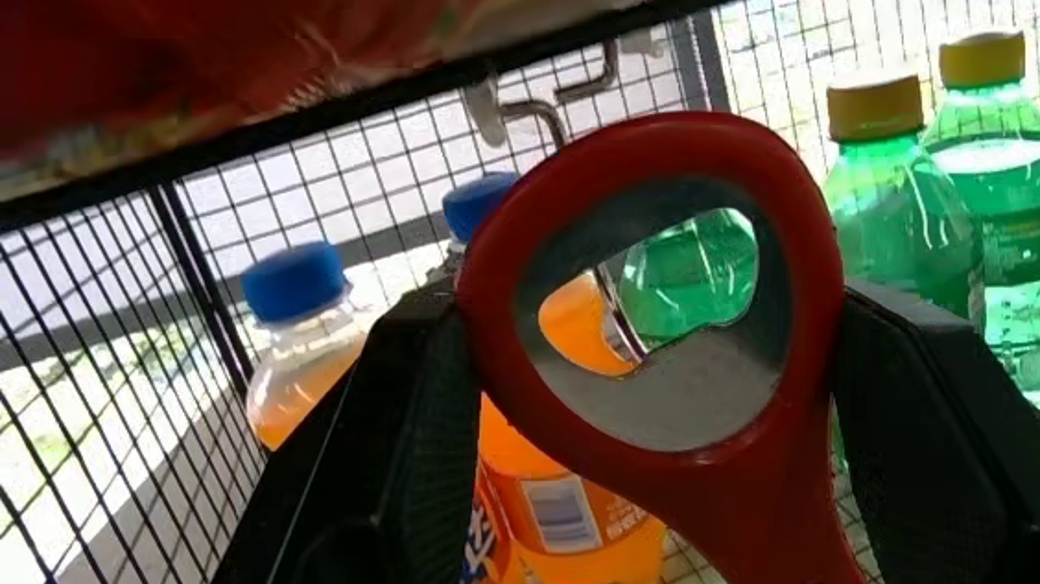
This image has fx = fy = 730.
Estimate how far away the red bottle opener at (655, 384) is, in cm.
9.0
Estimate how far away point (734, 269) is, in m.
0.236
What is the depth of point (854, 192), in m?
0.248
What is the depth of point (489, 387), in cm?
8.9
